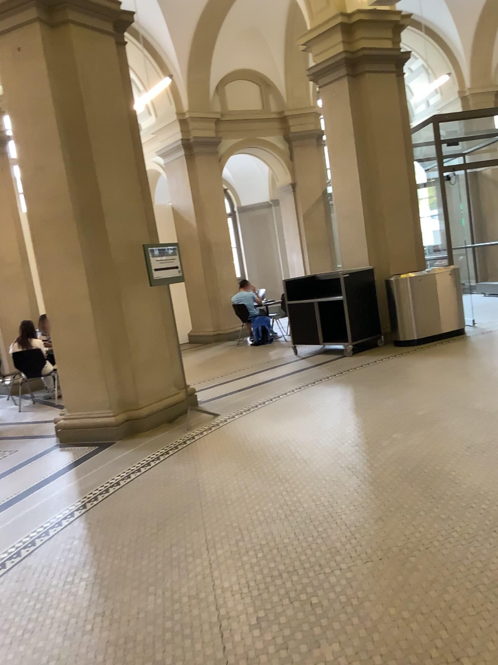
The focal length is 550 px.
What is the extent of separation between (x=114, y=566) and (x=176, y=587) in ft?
1.54

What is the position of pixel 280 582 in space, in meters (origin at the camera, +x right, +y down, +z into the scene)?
(0.14, 1.15, 2.55)

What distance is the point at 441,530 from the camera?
2.76 m

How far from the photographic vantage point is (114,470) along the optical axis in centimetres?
439

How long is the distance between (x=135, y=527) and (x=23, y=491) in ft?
4.45

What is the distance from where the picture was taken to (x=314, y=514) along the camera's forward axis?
10.4ft

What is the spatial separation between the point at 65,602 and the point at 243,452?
1.98 metres

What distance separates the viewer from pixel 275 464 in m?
4.04

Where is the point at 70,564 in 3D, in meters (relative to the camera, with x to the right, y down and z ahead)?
(-0.99, 1.28, 3.04)

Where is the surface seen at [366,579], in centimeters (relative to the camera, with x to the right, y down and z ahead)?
(51, 110, 246)

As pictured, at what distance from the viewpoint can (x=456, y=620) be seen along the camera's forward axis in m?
2.12

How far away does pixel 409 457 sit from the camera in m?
3.75

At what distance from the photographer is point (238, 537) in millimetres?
3021

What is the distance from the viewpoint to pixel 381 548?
2.69 meters

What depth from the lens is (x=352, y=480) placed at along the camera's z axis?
354 cm
